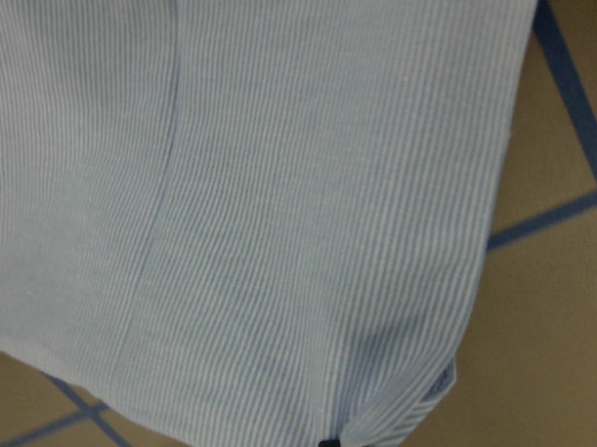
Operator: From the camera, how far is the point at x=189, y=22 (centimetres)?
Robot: About 21.9 centimeters from the camera.
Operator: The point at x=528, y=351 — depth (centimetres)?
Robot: About 27.1 centimeters.
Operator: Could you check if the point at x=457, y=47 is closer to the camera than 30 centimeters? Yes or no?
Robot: yes
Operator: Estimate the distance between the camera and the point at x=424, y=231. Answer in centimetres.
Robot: Somewhere near 18.8 centimeters.
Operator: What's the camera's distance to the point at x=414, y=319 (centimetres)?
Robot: Estimated at 18.6 centimeters.
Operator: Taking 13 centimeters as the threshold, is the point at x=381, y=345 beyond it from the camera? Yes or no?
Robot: yes
